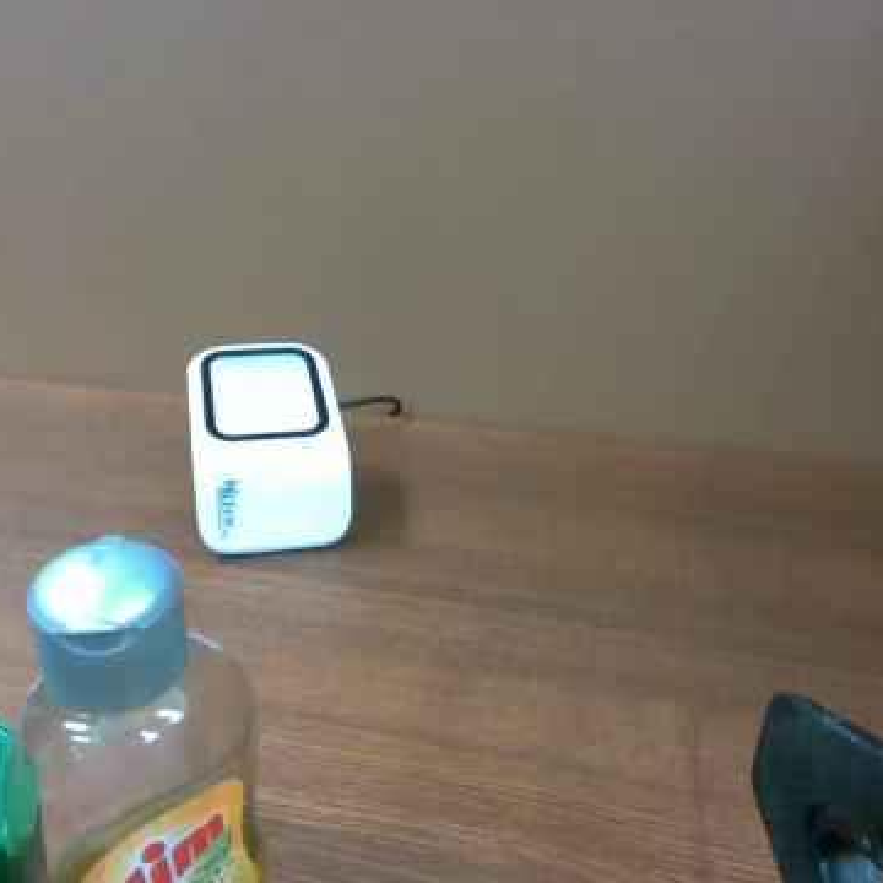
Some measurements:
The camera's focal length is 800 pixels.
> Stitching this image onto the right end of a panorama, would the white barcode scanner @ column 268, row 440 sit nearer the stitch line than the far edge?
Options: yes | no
yes
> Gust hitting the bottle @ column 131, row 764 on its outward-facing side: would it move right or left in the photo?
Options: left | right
right
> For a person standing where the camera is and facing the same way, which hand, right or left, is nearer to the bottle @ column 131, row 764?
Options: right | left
left
